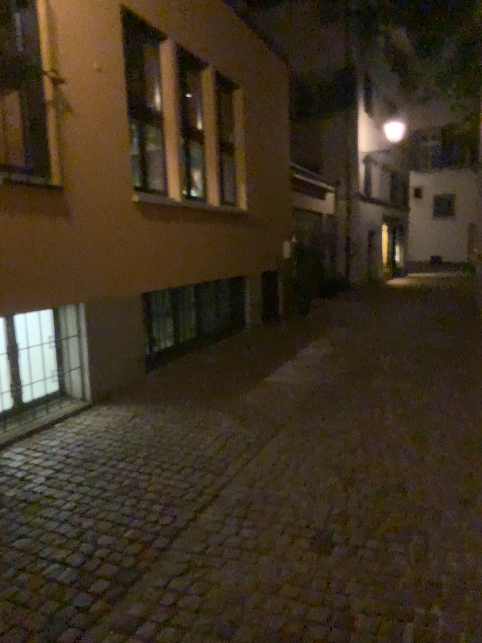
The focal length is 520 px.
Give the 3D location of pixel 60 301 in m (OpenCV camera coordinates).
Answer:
(-1.64, -0.12, 4.80)

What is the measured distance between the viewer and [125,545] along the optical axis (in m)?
2.82

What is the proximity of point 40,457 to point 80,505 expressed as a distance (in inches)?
34.0

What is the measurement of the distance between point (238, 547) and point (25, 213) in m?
3.15

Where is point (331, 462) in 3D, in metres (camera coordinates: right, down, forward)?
(0.65, 1.05, 3.73)

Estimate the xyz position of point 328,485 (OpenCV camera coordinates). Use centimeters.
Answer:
(57, 110, 338)

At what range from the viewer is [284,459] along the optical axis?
3818 millimetres

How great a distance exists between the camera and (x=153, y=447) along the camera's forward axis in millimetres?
4094

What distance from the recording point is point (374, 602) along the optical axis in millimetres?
2254

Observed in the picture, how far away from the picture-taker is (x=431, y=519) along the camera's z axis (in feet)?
9.46

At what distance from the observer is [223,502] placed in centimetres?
322

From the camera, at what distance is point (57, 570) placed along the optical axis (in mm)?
2611

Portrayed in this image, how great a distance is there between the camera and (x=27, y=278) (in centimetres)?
441

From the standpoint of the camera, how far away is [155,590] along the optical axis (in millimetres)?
2451

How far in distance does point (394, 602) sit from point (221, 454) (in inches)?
74.4

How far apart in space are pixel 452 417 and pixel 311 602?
266 cm
